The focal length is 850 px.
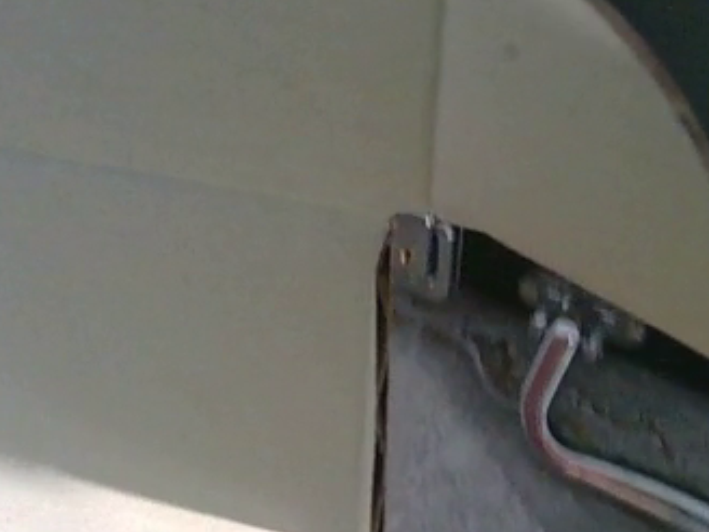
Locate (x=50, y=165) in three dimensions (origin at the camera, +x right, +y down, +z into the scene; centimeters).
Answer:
(-2.7, -0.9, 7.4)

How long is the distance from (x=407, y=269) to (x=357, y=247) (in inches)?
6.78

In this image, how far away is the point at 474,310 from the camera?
0.858 ft

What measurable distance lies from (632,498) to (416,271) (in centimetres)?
8.5

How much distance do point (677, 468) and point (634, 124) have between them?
0.616ft

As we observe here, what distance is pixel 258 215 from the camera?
2.87 inches

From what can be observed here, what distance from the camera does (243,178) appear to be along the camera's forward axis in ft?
0.232

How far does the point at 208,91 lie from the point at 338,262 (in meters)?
0.019

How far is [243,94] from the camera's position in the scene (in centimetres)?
6.5

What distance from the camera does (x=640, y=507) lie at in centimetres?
21.2

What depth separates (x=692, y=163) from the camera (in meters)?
0.062

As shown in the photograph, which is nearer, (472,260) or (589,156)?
(589,156)

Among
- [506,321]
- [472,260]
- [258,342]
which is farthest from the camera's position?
[506,321]

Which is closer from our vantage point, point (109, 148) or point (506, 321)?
point (109, 148)

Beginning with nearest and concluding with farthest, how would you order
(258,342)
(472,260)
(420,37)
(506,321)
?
(420,37) < (258,342) < (472,260) < (506,321)

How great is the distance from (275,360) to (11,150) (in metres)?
0.031

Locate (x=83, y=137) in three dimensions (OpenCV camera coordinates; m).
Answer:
(-0.023, -0.011, 0.071)

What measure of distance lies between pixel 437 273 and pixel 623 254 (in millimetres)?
174

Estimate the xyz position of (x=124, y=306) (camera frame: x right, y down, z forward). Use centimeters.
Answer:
(-2.3, 0.4, 8.4)

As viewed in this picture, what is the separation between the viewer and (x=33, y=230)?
0.264 feet

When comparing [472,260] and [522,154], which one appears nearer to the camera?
[522,154]

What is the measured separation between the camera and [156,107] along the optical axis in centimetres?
6.8

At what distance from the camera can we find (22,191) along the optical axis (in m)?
0.077
